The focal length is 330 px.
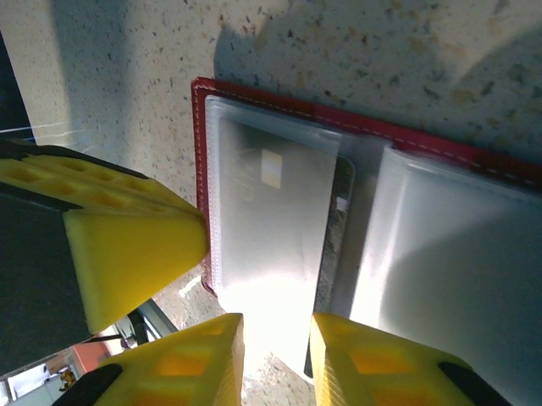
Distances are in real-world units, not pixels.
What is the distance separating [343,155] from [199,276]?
13.8cm

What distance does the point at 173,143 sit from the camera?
167mm

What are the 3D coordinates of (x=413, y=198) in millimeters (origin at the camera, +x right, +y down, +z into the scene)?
(30, -2, 71)

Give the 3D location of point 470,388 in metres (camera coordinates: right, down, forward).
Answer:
(0.033, 0.031, 0.055)

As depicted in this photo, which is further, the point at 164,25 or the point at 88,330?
the point at 164,25

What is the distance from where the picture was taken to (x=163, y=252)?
0.097m

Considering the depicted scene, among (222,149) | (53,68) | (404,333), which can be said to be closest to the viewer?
(404,333)

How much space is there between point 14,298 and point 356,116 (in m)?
0.099

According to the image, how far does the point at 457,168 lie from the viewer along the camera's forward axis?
6.6 centimetres

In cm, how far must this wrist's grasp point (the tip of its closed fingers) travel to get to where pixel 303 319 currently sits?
2.3

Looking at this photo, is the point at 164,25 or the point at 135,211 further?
the point at 164,25

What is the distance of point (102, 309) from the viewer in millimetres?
87

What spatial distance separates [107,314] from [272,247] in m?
0.053

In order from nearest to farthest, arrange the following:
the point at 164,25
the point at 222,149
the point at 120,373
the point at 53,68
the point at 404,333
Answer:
the point at 120,373 < the point at 404,333 < the point at 222,149 < the point at 164,25 < the point at 53,68

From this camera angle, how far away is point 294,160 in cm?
9.3

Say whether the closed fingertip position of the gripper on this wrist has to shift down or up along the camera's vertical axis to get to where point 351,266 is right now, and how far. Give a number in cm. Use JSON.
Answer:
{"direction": "up", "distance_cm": 1.8}

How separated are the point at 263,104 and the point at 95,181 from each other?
0.060 meters

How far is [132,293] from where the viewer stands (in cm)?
9.2

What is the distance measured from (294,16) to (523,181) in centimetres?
6.9

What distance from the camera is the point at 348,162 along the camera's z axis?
0.082 m

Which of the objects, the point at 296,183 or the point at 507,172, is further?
the point at 296,183

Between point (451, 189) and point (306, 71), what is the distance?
51 mm

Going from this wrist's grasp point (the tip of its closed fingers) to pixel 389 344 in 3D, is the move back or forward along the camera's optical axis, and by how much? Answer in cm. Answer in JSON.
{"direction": "back", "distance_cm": 2.3}

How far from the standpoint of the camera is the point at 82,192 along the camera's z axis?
97 millimetres

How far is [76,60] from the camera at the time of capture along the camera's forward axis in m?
0.241

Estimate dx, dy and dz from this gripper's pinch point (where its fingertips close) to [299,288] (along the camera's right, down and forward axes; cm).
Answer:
(0.8, -0.7, 1.6)

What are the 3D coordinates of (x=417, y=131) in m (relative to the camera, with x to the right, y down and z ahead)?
(0.032, -0.017, 0.073)
